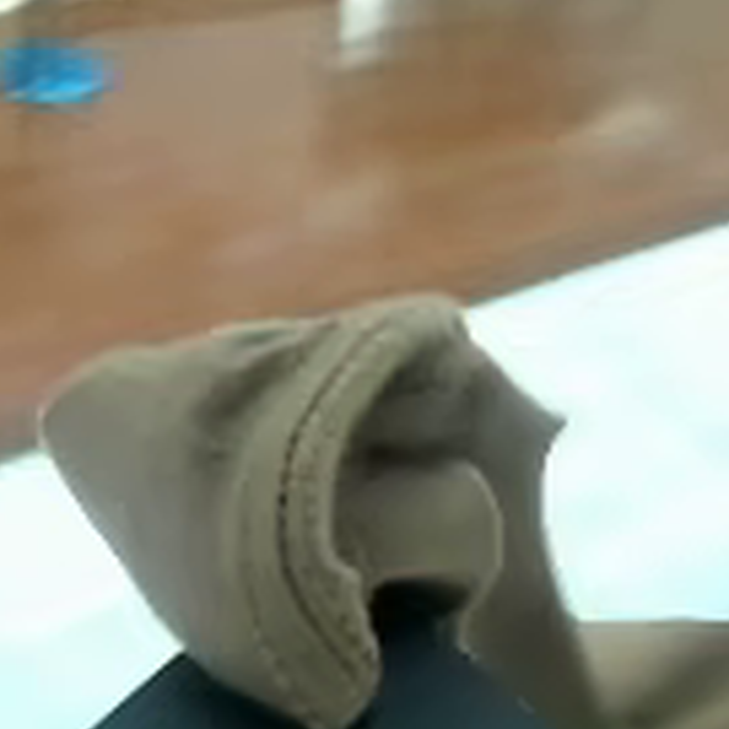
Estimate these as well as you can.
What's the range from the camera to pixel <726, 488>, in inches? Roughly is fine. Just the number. 41
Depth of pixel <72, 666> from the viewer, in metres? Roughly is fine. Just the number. 0.79
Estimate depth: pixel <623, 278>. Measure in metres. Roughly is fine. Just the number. 1.24
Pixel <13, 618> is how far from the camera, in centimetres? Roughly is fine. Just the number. 81
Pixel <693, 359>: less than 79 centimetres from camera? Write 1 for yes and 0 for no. 0
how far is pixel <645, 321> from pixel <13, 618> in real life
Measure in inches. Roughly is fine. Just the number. 25
